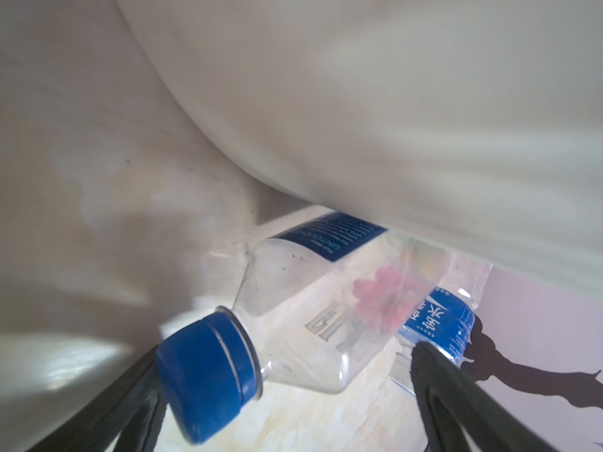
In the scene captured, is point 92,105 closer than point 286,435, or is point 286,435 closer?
point 92,105

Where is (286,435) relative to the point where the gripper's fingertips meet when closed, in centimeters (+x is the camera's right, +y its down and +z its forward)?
(-0.6, 8.7, 8.3)

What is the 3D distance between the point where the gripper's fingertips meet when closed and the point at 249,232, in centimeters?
5.3

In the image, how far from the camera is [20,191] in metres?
0.062

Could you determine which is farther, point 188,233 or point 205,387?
point 188,233

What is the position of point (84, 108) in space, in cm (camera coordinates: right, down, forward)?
(-6.1, -3.1, 6.7)

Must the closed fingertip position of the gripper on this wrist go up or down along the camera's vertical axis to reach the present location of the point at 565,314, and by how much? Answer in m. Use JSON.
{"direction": "down", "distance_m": 0.126}

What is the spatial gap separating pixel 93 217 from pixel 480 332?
2.621 feet

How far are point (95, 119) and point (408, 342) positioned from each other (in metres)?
0.274

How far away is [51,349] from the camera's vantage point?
0.074 meters

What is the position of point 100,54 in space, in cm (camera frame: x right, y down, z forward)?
(-5.6, -4.5, 6.6)

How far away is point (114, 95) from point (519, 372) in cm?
82.7

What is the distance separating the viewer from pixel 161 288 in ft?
0.307

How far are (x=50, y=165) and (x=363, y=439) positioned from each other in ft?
1.182

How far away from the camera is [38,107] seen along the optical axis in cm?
6.0

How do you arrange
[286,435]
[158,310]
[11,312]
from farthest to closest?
1. [286,435]
2. [158,310]
3. [11,312]

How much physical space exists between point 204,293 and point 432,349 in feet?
0.292

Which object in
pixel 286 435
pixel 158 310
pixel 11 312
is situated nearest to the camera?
pixel 11 312

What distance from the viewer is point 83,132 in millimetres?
68

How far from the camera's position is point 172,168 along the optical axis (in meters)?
0.087

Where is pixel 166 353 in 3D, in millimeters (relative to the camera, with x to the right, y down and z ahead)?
(-37, 32, 69)

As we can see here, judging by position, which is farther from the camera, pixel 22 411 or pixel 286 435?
pixel 286 435

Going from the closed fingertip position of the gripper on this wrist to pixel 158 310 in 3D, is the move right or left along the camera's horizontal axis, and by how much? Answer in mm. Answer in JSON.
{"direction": "left", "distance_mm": 49}

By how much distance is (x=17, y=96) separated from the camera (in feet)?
0.188

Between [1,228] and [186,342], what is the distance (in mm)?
54

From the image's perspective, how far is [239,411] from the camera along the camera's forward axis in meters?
0.076

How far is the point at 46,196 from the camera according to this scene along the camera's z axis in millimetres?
65
